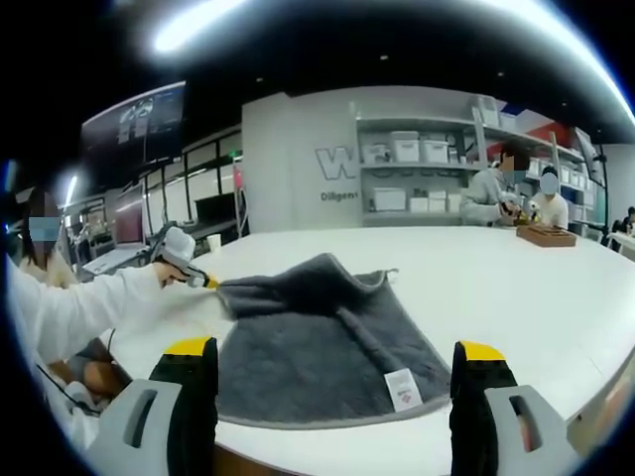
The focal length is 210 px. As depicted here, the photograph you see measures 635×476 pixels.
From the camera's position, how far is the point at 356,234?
108.0 centimetres

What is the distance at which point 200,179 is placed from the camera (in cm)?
358.6

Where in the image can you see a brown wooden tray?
[545,236]

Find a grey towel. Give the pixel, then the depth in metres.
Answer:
(317, 337), 0.303 metres

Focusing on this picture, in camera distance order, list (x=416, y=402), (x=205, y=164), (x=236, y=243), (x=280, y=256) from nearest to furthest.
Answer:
(x=416, y=402)
(x=280, y=256)
(x=236, y=243)
(x=205, y=164)

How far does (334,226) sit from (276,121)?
1770 millimetres

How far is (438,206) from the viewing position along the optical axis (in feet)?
7.573

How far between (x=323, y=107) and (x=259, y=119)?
3.120 ft

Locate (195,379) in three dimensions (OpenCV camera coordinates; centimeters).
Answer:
(-6.0, 5.9, 6.5)

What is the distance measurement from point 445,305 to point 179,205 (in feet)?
17.179

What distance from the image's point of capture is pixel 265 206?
9.374 ft

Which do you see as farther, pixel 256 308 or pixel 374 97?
pixel 374 97

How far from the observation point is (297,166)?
9.147ft

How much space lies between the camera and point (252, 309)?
37.4 cm

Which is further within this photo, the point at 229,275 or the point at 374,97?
the point at 374,97

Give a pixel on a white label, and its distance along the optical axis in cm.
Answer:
(401, 389), 18.2 cm

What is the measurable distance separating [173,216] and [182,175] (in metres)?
1.048

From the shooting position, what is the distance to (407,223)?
8.539 ft

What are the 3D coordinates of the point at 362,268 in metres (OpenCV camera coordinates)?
(0.095, 0.060, 0.607)

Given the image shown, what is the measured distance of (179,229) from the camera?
1.215ft
